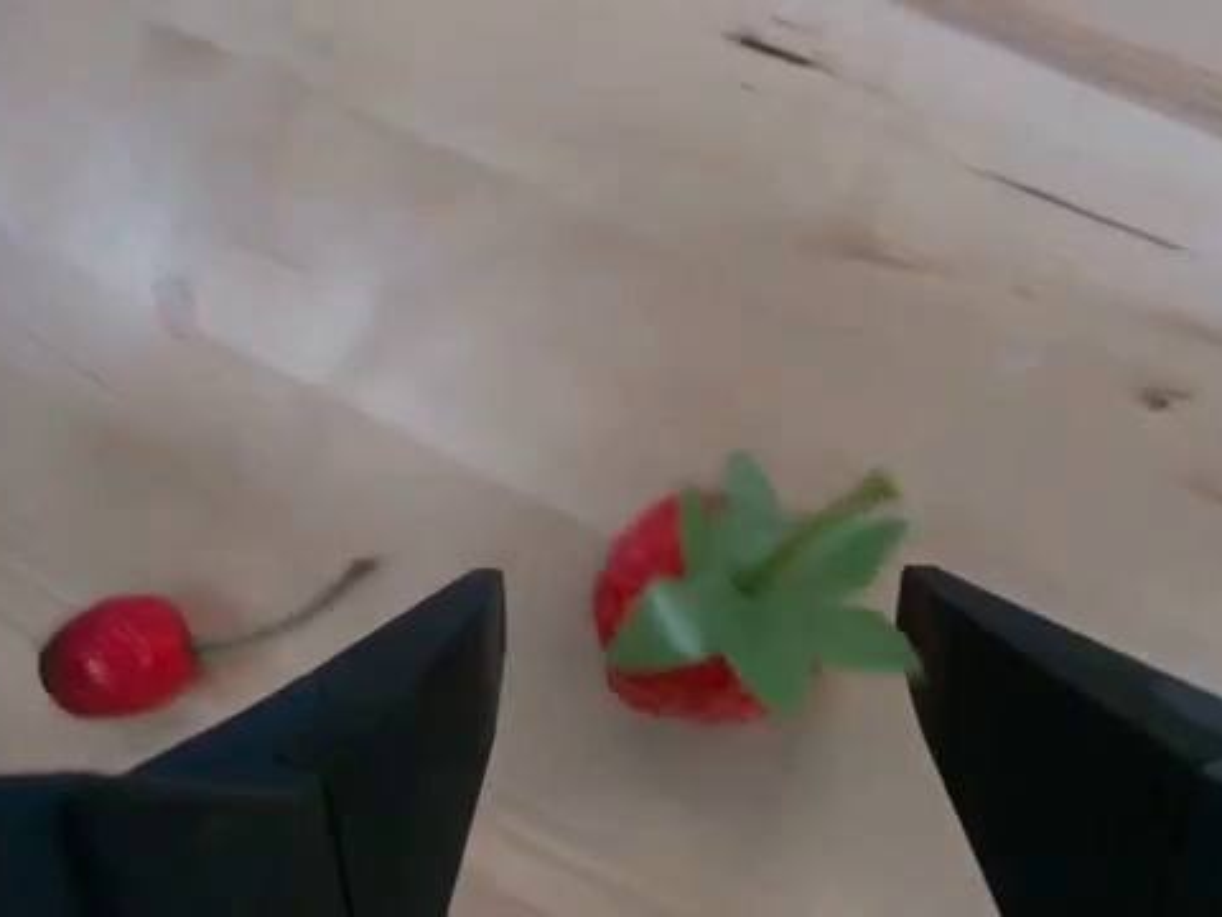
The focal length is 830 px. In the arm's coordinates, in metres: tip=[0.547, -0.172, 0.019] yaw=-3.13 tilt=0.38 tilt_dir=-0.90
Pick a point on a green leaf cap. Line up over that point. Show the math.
Green leaf cap: at (693, 612)
Going straight down, the gripper lands at: (711, 603)
Gap right in the picture ≈ 0.000 m
Gap up in the picture ≈ 0.003 m
Picture right, in the arm's axes = (cos(yaw), sin(yaw)) = (cos(-3.13), sin(-3.13)) = (-1.000, -0.012)
Picture up, in the arm's axes = (-sin(yaw), cos(yaw)) = (0.012, -1.000)
Move = gap right × picture right + gap up × picture up = 0.000 × (-1.000, -0.012) + 0.003 × (0.012, -1.000) = (0.000, -0.003) m
Goal = tip + move = (0.547, -0.172) + (0.000, -0.003) = (0.547, -0.175) m
Length of the move = √(0.000² + (-0.003)²) = 0.003 m
Lined up before the move (within 0.02 m)? 0.003 < 0.02, so yes
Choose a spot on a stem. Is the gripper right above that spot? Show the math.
Stem: at (327, 599)
Going straight down, the gripper lands at: (711, 603)
Gap right in the picture ≈ -0.068 m
Gap up in the picture ≈ -0.007 m
Picture right, in the arm's axes = (cos(yaw), sin(yaw)) = (cos(-3.13), sin(-3.13)) = (-1.000, -0.012)
Picture up, in the arm's axes = (-sin(yaw), cos(yaw)) = (0.012, -1.000)
Move = gap right × picture right + gap up × picture up = -0.068 × (-1.000, -0.012) + (-0.007) × (0.012, -1.000) = (0.068, 0.008) m
Goal = tip + move = (0.547, -0.172) + (0.068, 0.008) = (0.615, -0.164) m
Length of the move = √(0.068² + 0.008²) = 0.068 m
Lined up (within 0.02 m)? 0.068 ≥ 0.02, so no
